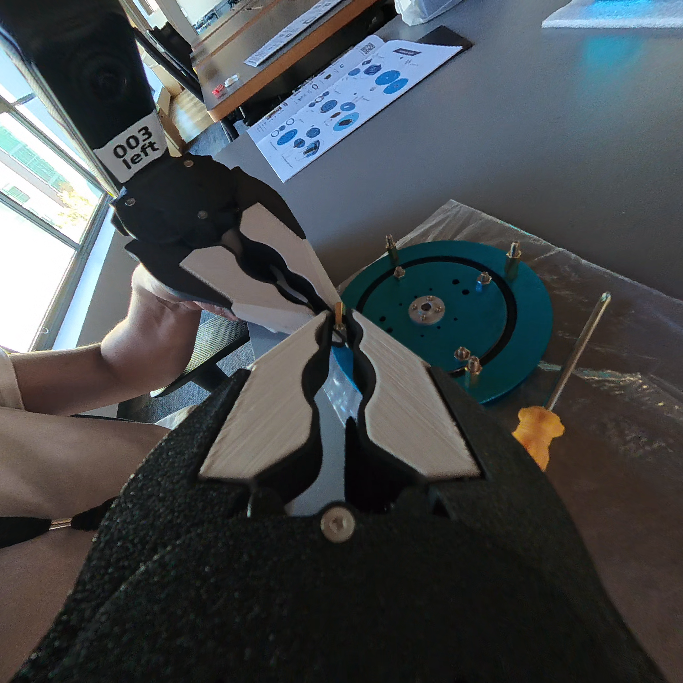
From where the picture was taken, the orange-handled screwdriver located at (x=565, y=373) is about 14 cm away.
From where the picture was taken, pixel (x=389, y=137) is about 34 cm away.
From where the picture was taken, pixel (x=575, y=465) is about 13 cm away.
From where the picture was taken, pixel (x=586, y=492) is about 12 cm away.
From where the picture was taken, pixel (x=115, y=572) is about 5 cm away.
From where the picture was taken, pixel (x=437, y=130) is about 30 cm away.
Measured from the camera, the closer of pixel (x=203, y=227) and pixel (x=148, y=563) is pixel (x=148, y=563).
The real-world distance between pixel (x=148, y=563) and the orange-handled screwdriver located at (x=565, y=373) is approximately 17 cm.
